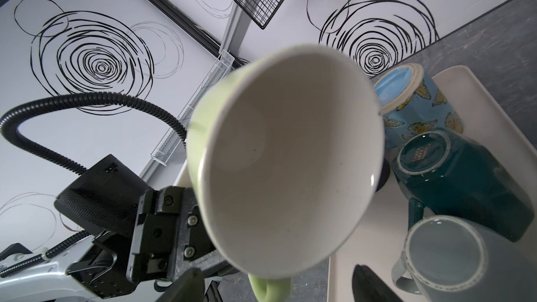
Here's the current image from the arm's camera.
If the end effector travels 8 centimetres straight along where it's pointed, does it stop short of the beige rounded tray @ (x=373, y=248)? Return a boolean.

true

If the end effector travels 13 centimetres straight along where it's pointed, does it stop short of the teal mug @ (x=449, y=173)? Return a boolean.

false

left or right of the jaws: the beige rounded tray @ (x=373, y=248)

right

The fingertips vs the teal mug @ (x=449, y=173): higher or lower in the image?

lower

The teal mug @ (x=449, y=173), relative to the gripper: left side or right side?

right

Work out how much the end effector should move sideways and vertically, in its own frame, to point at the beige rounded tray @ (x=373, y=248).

14.9 centimetres right, then 15.6 centimetres down

